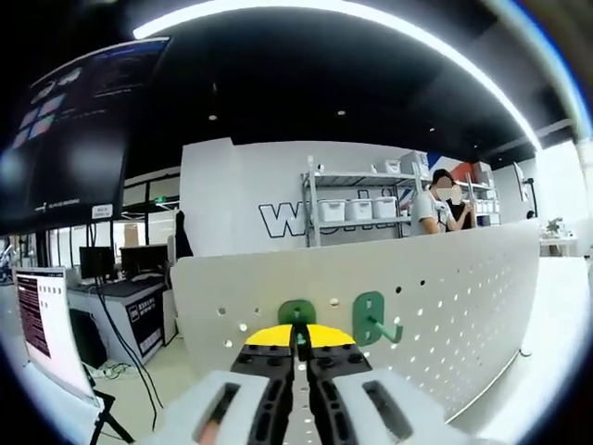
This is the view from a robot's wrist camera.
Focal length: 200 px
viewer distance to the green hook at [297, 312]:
0.12 m.
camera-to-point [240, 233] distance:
2.55 m.
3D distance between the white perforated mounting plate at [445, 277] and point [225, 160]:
2.90 m.
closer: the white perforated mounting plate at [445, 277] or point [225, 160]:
The white perforated mounting plate at [445, 277].
